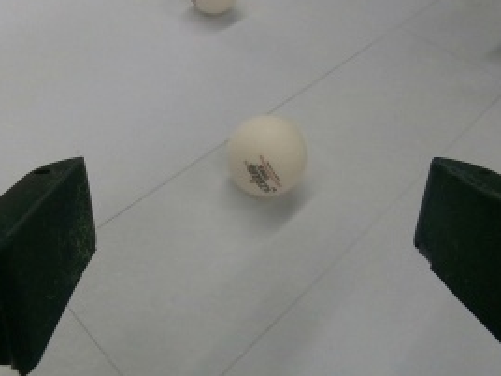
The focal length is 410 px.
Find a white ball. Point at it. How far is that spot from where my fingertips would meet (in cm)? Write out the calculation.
Where the fingertips would meet: pixel (247, 197), depth ≈ 10.8 cm
White ball: pixel (266, 148), depth ≈ 18.5 cm
Ahead = object depth - fingertip depth = 18.5 - 10.8 = 7.7 cm
Right of the fingertips ≈ 1.2 cm
Down from the fingertips ≈ -2.6 cm
Straight-line distance = √(ahead² + right² + down²) = √(7.7² + 1.2² + (-2.6)²) = 8.2 cm
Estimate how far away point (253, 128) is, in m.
0.191
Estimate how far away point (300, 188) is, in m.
0.220
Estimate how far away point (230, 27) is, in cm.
30.7
